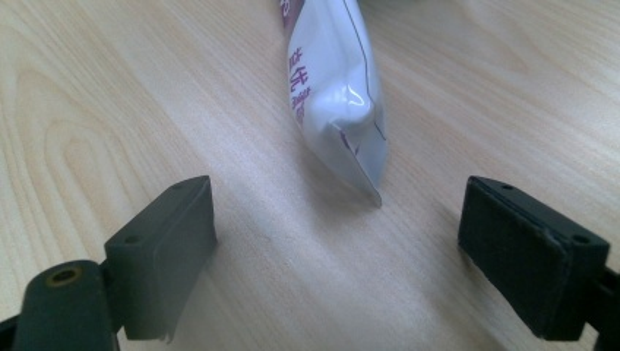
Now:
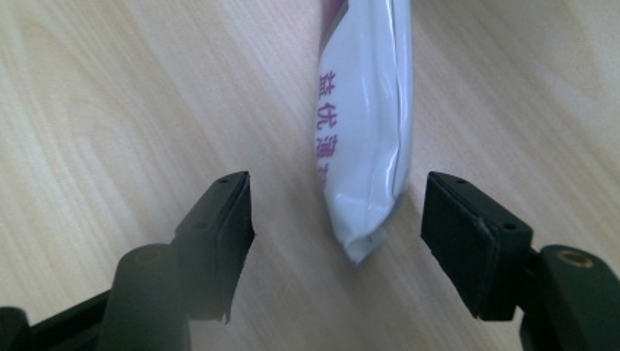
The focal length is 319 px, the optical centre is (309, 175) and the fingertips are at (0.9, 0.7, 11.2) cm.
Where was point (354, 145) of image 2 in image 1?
[325, 78]
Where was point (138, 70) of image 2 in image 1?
[122, 93]
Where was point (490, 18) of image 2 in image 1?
[421, 33]
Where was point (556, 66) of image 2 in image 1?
[485, 57]
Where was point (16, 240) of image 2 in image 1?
out of view
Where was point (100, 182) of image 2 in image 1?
[63, 191]
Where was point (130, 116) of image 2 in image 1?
[109, 128]
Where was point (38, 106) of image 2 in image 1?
[15, 129]
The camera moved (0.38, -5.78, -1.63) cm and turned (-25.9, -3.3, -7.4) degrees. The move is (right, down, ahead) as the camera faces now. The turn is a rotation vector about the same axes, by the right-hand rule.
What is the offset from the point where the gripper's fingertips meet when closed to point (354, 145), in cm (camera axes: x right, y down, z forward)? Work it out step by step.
In image 1: (325, 78)
Lens distortion: small
With the camera's turn undone = (325, 78) rotated by (25.9, 3.3, 7.4) degrees = (379, -116)
Disparity in y = -116 - 145 = -261 px
Pixels from centre = -116 - 175 = -291 px
Depth = (focal length * move down - pixels from centre * move ahead) / disparity = (319 * (-5.78) - (-291) * (-1.63)) / (-261) = (-1843.82 - 474.33) / (-261) = -2318.15 / (-261) = 8.9 cm
Right of the camera = (x - centre x) * depth / focal length = (354 - 309) * 8.9 / 319 = 1.3 cm
Down from the camera = (y - centre y) * depth / focal length = (145 - 175) * 8.9 / 319 = -0.8 cm
Offset = (right, down, depth) - fingertips = (1.3, -0.8, 8.9) - (0.9, 0.7, 11.2) = (0.4, -1.5, -2.3) cm
Between the fingers? no
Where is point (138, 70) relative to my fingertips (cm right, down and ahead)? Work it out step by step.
In image 1: (122, 93)
Lens distortion: small
With the camera's turn undone = (122, 93) rotated by (25.9, 3.3, 7.4) degrees = (123, -120)
Disparity in y = -120 - 70 = -190 px
Pixels from centre = -120 - 175 = -295 px
Depth = (focal length * move down - pixels from centre * move ahead) / disparity = (319 * (-5.78) - (-295) * (-1.63)) / (-190) = (-1843.82 - 480.85) / (-190) = -2324.67 / (-190) = 12.2 cm
Right of the camera = (x - centre x) * depth / focal length = (138 - 309) * 12.2 / 319 = -6.5 cm
Down from the camera = (y - centre y) * depth / focal length = (70 - 175) * 12.2 / 319 = -4.0 cm
Offset = (right, down, depth) - fingertips = (-6.5, -4.0, 12.2) - (0.9, 0.7, 11.2) = (-7.4, -4.7, 1.0) cm
Between the fingers? no
